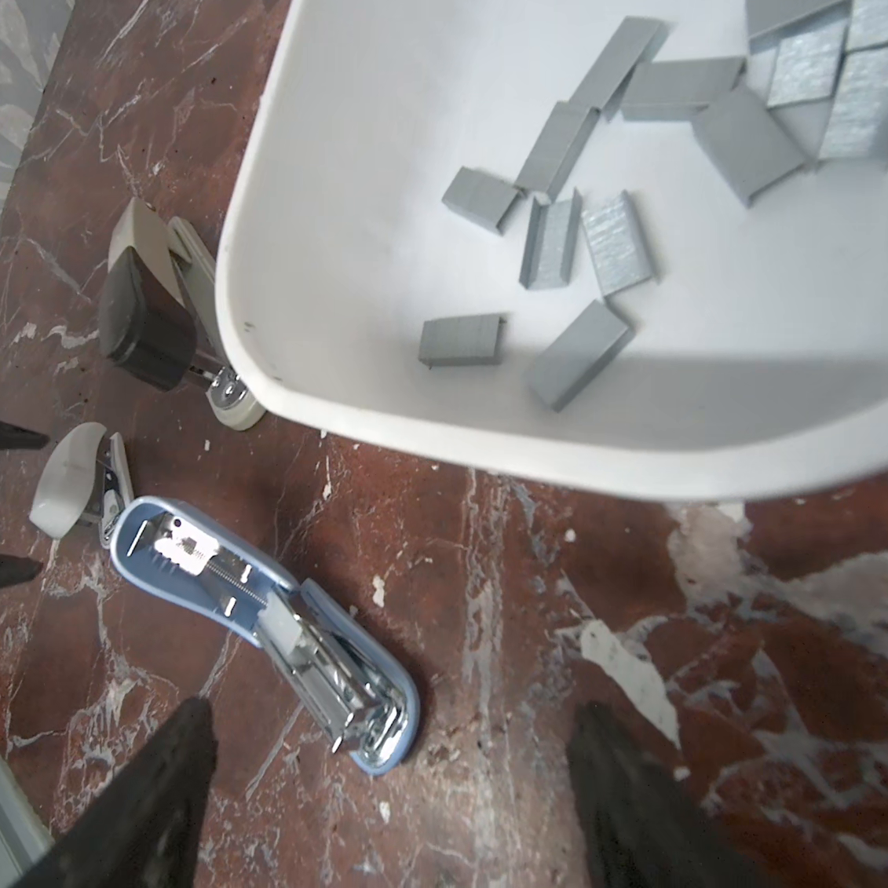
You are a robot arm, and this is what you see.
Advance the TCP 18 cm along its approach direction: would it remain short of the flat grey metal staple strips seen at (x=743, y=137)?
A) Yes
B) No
B
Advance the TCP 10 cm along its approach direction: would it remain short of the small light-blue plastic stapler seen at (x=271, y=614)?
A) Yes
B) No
B
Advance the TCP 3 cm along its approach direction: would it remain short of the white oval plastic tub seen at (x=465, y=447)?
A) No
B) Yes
A
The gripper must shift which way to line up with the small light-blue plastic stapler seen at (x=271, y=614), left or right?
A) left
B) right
A
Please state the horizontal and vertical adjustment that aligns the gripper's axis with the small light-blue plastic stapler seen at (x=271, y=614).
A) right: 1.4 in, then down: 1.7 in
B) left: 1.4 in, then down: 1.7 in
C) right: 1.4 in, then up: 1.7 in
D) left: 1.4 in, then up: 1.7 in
B
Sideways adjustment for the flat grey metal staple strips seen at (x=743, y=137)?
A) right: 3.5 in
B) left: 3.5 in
A
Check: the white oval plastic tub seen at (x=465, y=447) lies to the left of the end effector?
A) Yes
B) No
B
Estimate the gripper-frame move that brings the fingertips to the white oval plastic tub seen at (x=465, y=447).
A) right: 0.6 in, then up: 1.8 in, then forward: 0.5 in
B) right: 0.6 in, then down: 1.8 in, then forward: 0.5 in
A
